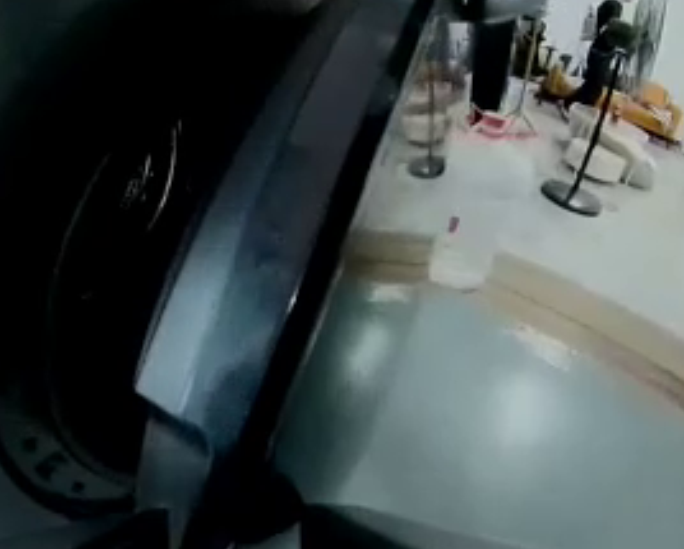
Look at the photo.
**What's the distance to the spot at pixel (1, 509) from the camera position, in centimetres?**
approximately 14.0 centimetres

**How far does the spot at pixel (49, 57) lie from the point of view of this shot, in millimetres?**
approximately 102 millimetres

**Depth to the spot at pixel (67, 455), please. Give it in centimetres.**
approximately 18.7 centimetres

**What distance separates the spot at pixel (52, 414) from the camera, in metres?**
approximately 0.165 metres

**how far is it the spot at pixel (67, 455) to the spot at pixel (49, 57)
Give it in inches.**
approximately 9.0 inches

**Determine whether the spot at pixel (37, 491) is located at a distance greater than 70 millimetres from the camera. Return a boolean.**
true

